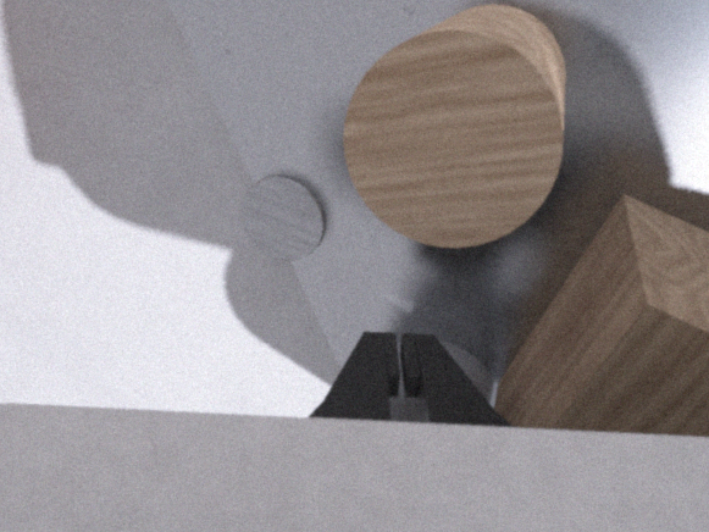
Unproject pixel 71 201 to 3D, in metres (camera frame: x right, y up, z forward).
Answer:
(-0.068, 0.015, 0.149)

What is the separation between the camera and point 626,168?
0.352 ft

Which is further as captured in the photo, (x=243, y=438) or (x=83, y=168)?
(x=83, y=168)

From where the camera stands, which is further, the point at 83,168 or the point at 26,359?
the point at 26,359

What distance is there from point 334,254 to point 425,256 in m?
0.019

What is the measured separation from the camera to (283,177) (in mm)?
125

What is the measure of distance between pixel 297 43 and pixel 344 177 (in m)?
0.026

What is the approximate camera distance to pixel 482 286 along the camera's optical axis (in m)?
0.124

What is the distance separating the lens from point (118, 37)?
126mm

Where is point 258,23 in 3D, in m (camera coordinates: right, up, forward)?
(-0.018, 0.045, 0.115)

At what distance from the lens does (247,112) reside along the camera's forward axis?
123 mm

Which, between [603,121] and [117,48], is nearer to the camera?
[603,121]

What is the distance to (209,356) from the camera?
157 millimetres

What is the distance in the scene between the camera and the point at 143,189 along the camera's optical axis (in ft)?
0.462

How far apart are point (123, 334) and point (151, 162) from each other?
0.051 meters

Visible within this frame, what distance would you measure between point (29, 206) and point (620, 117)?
13.4 centimetres

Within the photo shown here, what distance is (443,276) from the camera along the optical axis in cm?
12.6
